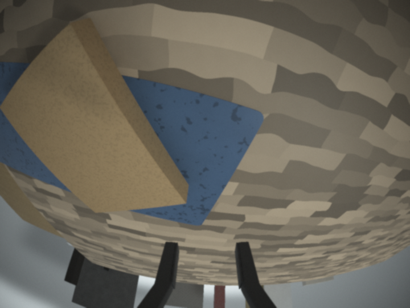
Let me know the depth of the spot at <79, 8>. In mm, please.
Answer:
103 mm
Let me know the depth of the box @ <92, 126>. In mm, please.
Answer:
150 mm
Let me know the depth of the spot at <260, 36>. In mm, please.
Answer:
122 mm
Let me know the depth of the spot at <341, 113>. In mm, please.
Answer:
158 mm
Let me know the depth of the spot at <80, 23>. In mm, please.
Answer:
99 mm
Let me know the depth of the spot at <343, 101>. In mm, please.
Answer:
149 mm
